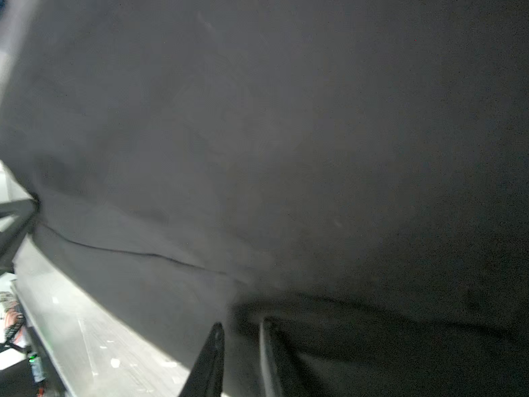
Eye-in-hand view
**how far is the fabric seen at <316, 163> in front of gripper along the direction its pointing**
11 mm

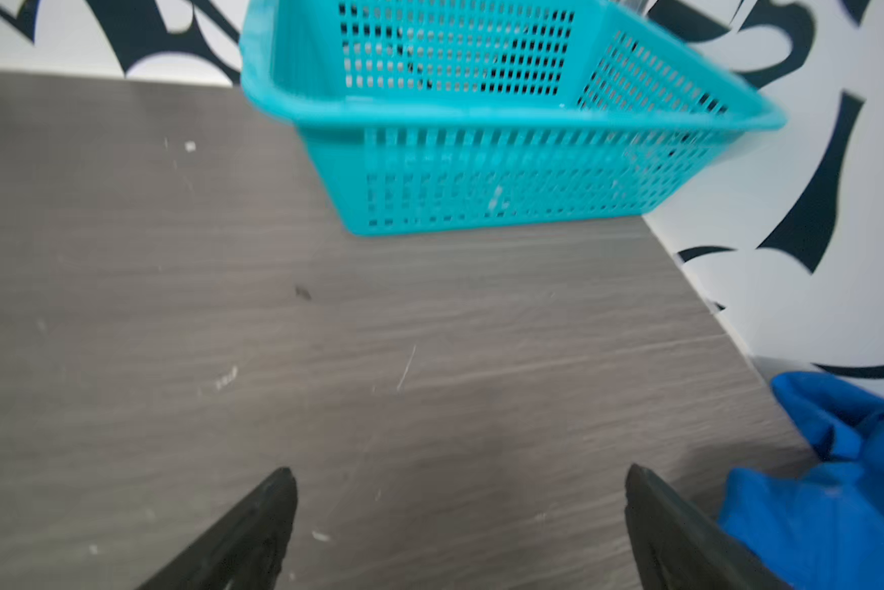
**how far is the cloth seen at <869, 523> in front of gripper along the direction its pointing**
29 mm

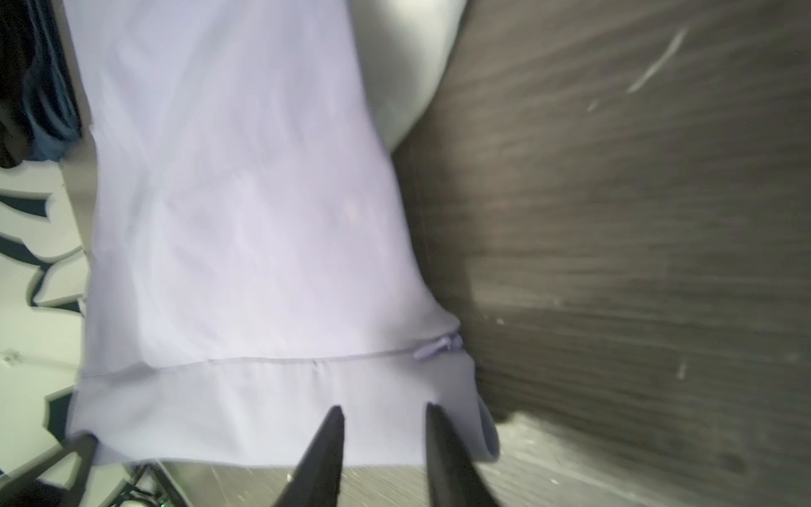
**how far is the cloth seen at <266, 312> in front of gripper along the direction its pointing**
43 mm

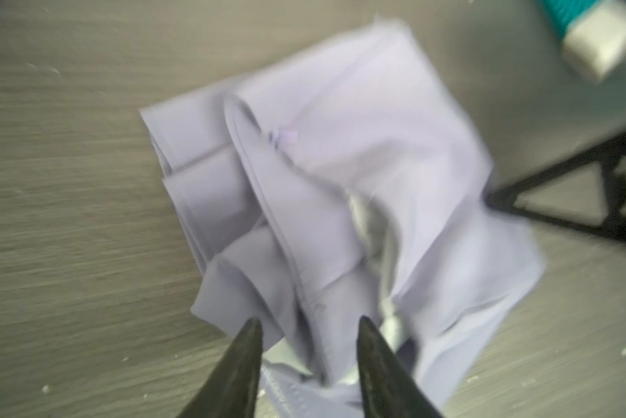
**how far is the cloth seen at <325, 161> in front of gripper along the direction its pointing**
93 mm

